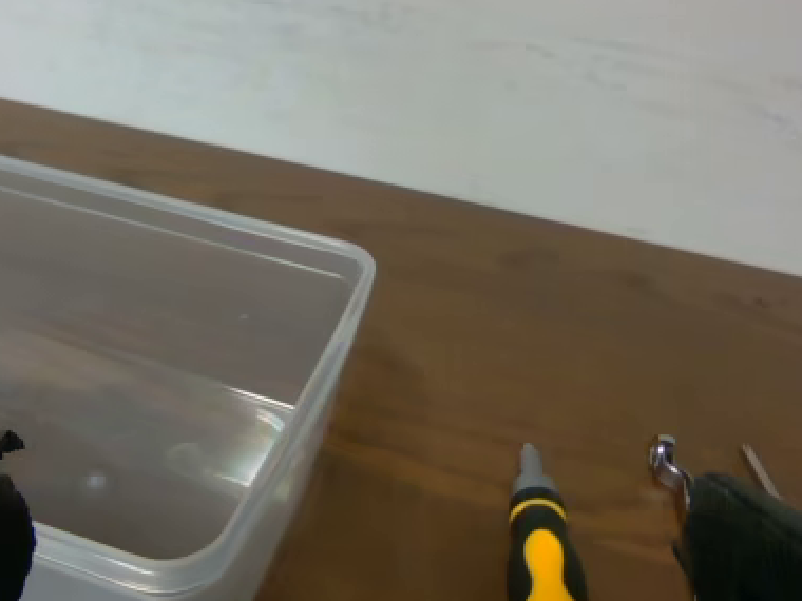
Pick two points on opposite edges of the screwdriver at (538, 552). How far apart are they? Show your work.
Real size ≈ 2.4 cm
Edge pixels: (509, 555), (572, 550)
Size in the image = √((572 - 509)² + (555 - 550)²) = 63 px
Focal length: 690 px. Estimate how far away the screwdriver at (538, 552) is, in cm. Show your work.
Distance = focal length × real size / size in the image = 690 × 2.4 / 63 = 26.3 cm
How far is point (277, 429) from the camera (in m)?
0.34
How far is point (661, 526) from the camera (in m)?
0.32
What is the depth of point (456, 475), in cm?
33.4
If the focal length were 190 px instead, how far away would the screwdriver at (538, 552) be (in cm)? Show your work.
Distance = focal length × real size / size in the image = 190 × 2.4 / 63 = 7.2 cm
